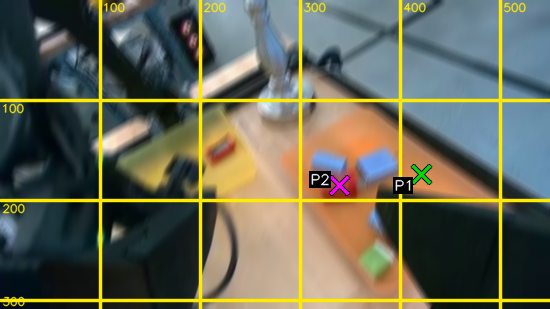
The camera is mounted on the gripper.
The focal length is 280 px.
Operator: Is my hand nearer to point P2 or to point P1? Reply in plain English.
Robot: I'd say point P2.
